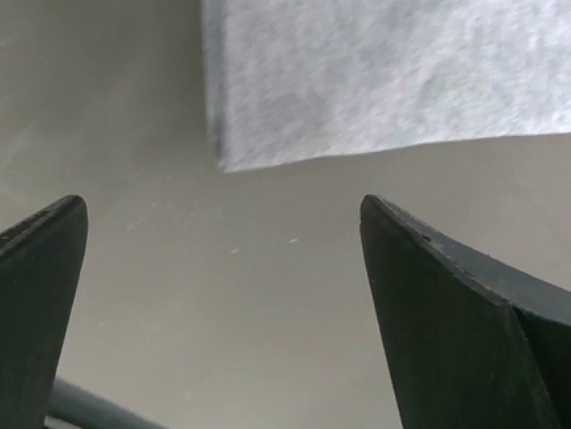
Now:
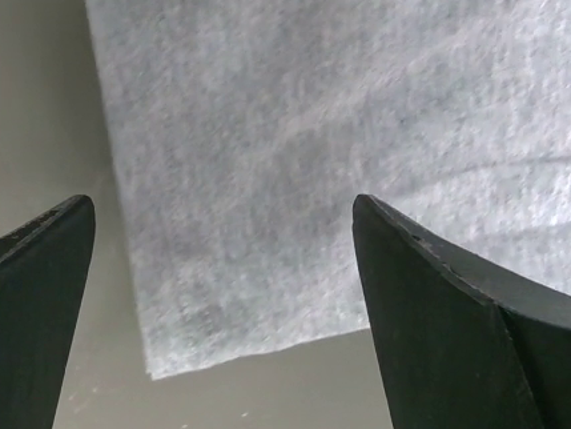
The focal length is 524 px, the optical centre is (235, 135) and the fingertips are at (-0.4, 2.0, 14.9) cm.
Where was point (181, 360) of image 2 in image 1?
[259, 148]
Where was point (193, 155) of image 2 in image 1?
out of view
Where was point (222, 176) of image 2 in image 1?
out of view
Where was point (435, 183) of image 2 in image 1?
out of view
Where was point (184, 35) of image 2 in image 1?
out of view
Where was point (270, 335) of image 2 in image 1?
[342, 132]
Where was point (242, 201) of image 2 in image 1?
out of view
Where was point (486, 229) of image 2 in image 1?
[546, 41]
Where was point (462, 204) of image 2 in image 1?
[527, 12]
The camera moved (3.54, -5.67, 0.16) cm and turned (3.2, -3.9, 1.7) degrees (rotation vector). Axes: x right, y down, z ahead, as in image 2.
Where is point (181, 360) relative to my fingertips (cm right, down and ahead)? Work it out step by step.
In image 1: (259, 148)
Lens distortion: small
Without the rotation = (259, 148) rotated by (-3.2, 3.9, -1.7) degrees = (296, 176)
Shift in y = 176 − 360 = -184 px
Pixels from centre = 176 − 135 = 41 px
Depth = (focal length × move down − pixels from centre × move ahead) / shift = (524 × (-5.67) − 41 × 0.16) / (-184) = (-2971.08 − 6.56) / (-184) = -2977.64 / (-184) = 16.2 cm
Right of the camera = (x − centre x) × depth / focal length = (181 − 235) × 16.2 / 524 = -1.7 cm
Down from the camera = (y − centre y) × depth / focal length = (360 − 135) × 16.2 / 524 = 7.0 cm
Offset = (right, down, depth) − fingertips = (-1.7, 7.0, 16.2) − (-0.4, 2.0, 14.9) = (-1.3, 5.0, 1.3) cm
If I closed now, would that point be between the fingertips? no
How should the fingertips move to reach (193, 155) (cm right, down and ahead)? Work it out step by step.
In image 1: out of view, so can't triangulate
Depth by eye ≈ 14.5 cm
Right of the camera = (x − centre x) × depth / focal length = (193 − 235) × 14.5 / 524 = -1.2 cm
Down from the camera = (y − centre y) × depth / focal length = (155 − 135) × 14.5 / 524 = 0.6 cm
Offset = (right, down, depth) − fingertips = (-1.2, 0.6, 14.5) − (-0.4, 2.0, 14.9) = (-0.8, -1.4, -0.4) cm
If I closed now, would that point be between the fingertips? maybe
